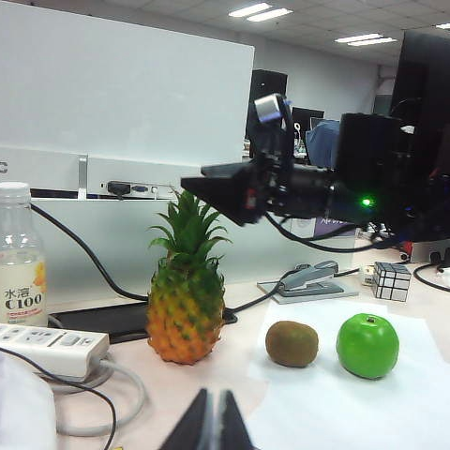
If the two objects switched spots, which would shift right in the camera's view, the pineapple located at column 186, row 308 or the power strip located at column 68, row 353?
the power strip

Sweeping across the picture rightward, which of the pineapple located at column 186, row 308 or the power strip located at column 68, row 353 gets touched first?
the power strip

